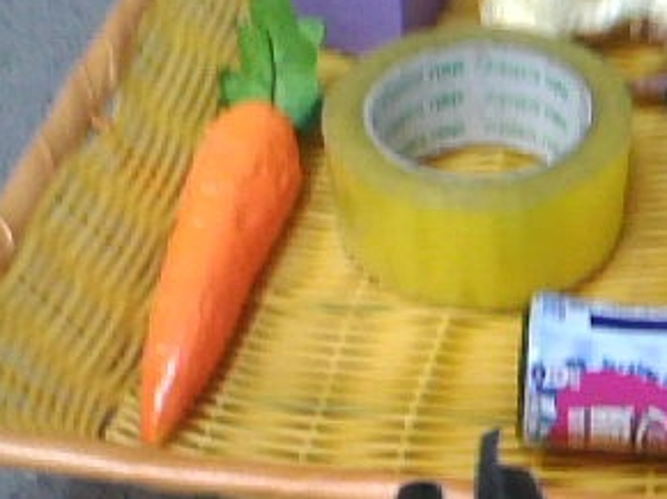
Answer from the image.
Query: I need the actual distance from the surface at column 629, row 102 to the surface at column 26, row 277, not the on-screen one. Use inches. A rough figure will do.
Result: 8 inches
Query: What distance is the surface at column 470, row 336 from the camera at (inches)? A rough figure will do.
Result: 15 inches
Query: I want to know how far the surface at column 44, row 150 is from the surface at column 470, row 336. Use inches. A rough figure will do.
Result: 6 inches
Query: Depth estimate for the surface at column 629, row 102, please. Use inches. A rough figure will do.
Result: 16 inches
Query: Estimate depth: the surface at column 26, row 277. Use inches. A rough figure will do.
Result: 14 inches
